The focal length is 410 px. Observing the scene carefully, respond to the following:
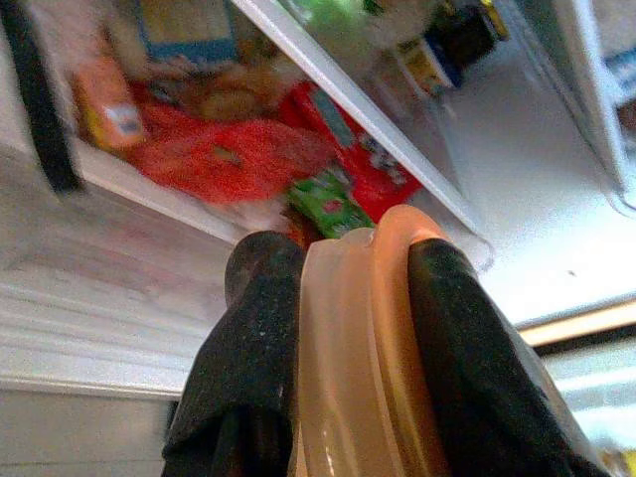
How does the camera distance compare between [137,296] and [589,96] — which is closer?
[589,96]

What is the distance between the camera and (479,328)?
0.062m

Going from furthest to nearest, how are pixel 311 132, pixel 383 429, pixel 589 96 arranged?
pixel 311 132 > pixel 589 96 > pixel 383 429

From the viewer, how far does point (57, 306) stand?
518 millimetres

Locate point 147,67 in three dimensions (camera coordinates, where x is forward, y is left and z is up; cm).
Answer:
(34.7, 15.1, 14.7)

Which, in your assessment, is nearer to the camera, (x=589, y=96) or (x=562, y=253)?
(x=589, y=96)

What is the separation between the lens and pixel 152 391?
1.919 feet

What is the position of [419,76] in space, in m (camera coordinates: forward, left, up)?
(0.565, -0.138, 0.227)

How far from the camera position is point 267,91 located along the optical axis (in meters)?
0.401

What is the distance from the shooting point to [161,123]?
372 millimetres

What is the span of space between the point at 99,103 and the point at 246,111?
12.9 centimetres

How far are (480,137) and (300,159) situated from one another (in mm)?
271

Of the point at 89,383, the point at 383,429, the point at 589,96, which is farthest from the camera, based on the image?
the point at 89,383

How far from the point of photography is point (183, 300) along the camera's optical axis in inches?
24.00

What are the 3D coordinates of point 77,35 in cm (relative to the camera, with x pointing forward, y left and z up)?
(29.7, 18.1, 15.0)

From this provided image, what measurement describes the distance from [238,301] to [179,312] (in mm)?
608

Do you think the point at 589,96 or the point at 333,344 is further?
the point at 589,96

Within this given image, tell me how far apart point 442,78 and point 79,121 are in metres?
0.450

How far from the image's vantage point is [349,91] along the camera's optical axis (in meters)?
0.301

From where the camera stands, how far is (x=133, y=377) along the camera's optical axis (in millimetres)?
568

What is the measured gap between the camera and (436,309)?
0.224 feet

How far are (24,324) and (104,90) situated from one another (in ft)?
1.094
